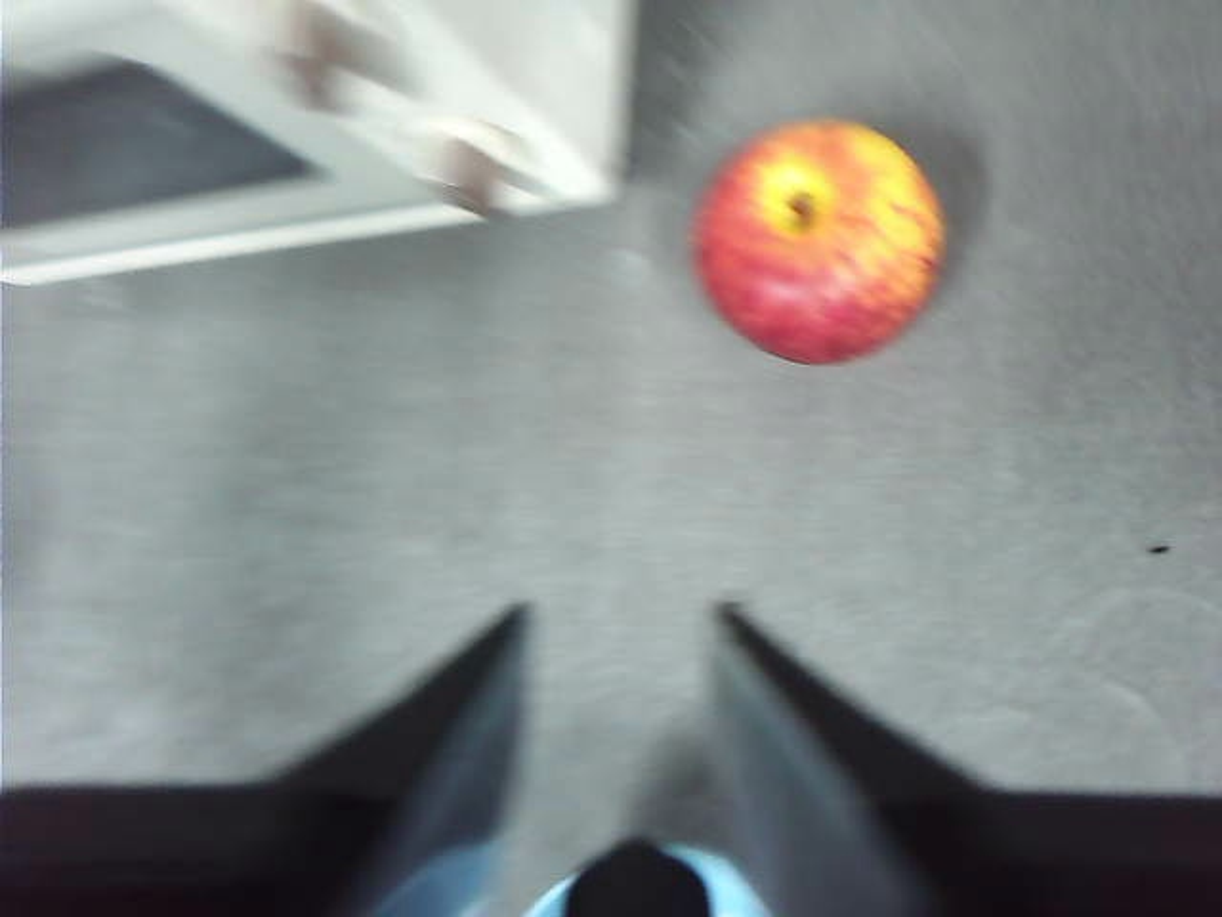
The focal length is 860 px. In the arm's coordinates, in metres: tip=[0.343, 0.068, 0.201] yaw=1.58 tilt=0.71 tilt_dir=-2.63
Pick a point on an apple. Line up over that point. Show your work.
Apple: at (823, 239)
Going straight down, the gripper lands at: (824, 648)
Error right in the image: about 0.016 m
Error up in the image: about 0.115 m
Image right, in the arm's axes = (cos(yaw), sin(yaw)) = (cos(1.58), sin(1.58)) = (-0.009, 1.000)
Image up, in the arm's axes = (-sin(yaw), cos(yaw)) = (-1.000, -0.009)
Move = error right * image right + error up * image up = 0.016 * (-0.009, 1.000) + 0.115 * (-1.000, -0.009) = (-0.115, 0.015) m
Target = tip + move = (0.343, 0.068) + (-0.115, 0.015) = (0.228, 0.083) m
Distance to move = sqrt((-0.115)^2 + 0.015^2) = 0.116 m
Lined up already (within 0.02 m)? 0.116 >= 0.02, so no
